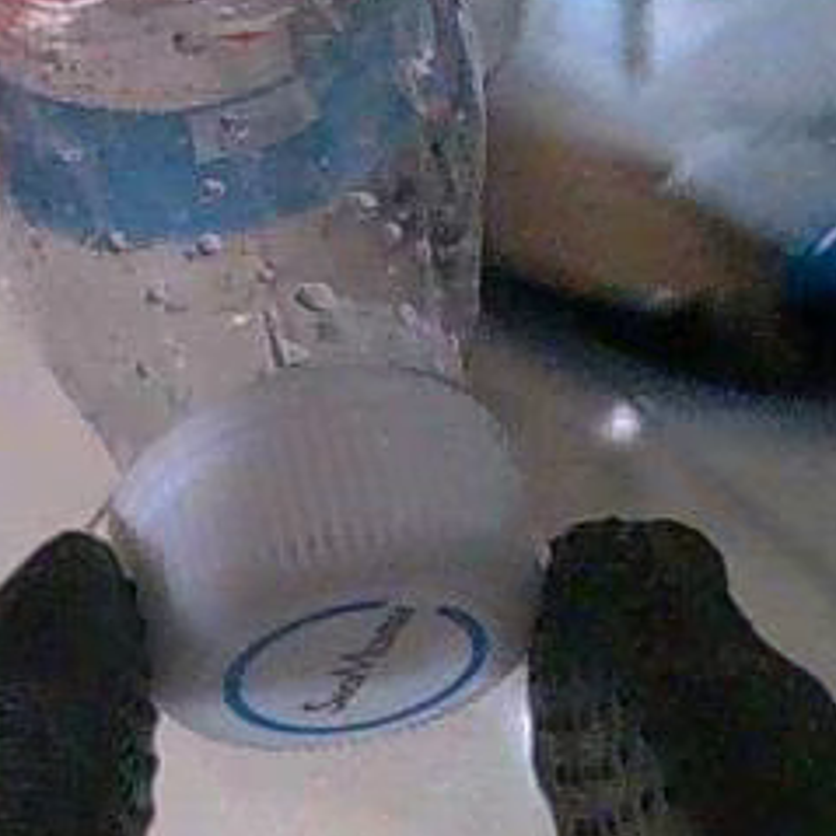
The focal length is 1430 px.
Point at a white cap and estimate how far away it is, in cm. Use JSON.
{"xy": [327, 540], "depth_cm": 9.2}
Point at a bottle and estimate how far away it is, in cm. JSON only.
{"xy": [215, 113], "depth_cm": 12.1}
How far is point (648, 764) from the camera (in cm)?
7.6
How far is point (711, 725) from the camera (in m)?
0.072
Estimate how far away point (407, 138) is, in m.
0.123
